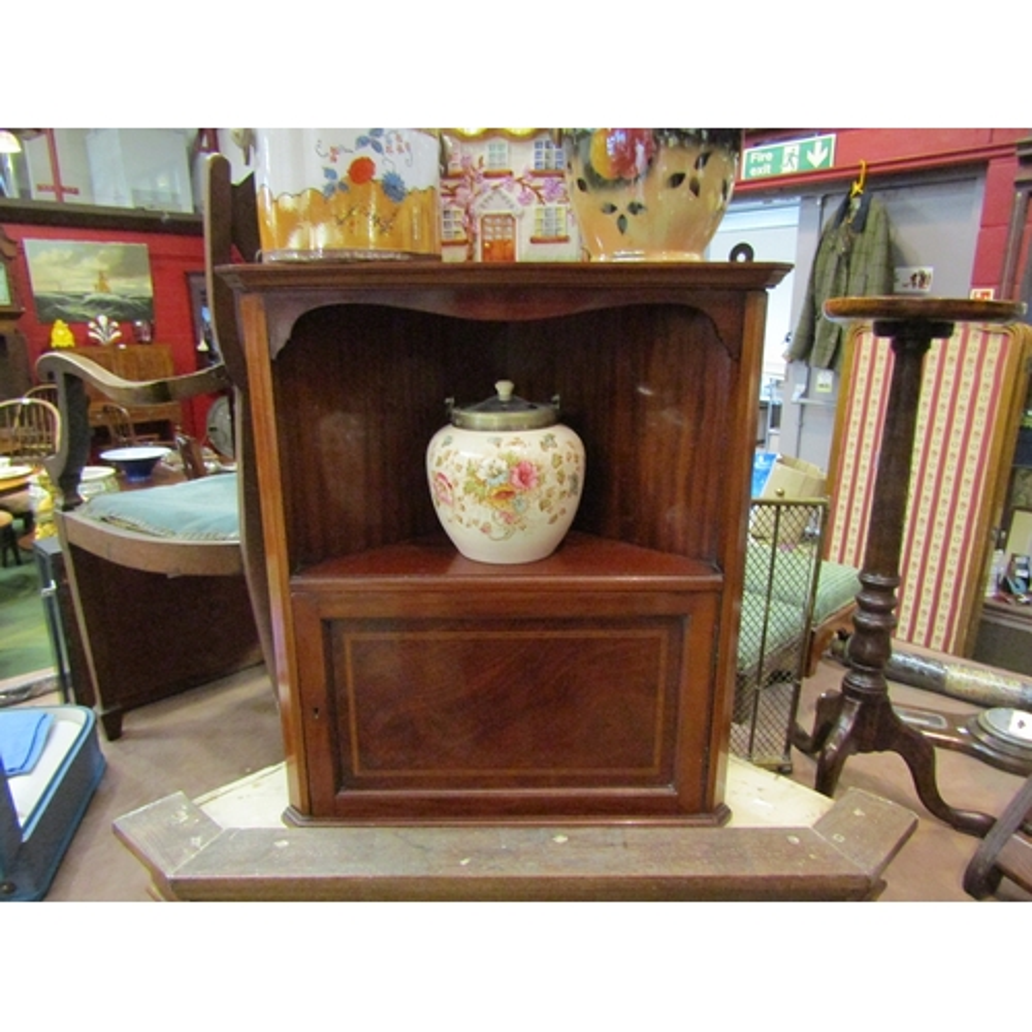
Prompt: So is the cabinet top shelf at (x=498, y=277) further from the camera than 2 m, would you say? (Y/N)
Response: N.

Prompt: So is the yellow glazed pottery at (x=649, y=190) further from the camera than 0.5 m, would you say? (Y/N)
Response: Y.

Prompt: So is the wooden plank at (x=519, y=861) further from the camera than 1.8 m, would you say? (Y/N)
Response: N.

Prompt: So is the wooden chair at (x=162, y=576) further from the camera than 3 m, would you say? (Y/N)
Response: N.

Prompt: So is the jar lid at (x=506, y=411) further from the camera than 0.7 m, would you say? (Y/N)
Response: Y.

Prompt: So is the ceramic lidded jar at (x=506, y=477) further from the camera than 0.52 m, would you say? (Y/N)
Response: Y.

